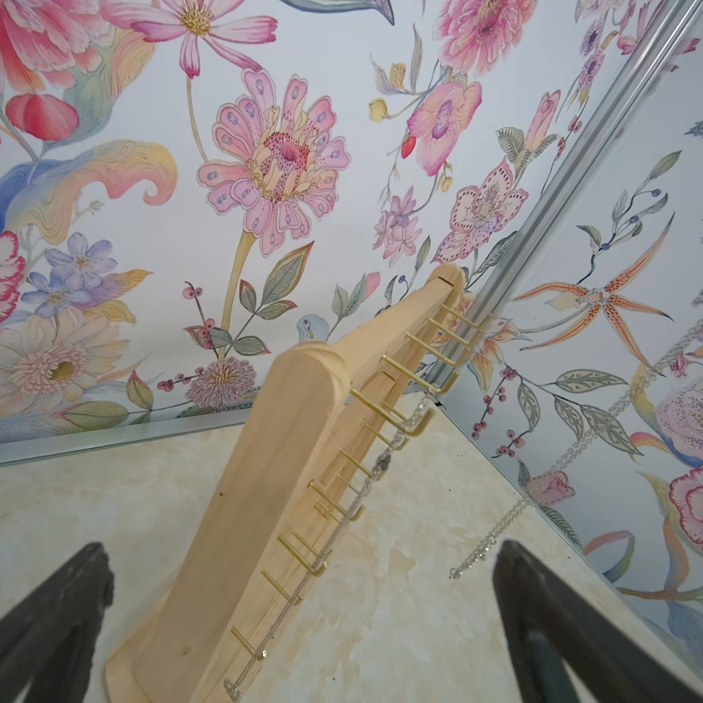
The forward distance from the fingertips along the approach axis to the pale wooden jewelry display stand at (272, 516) is 4.2 cm.
To bring the tool in line with the pale wooden jewelry display stand, nudge it left.
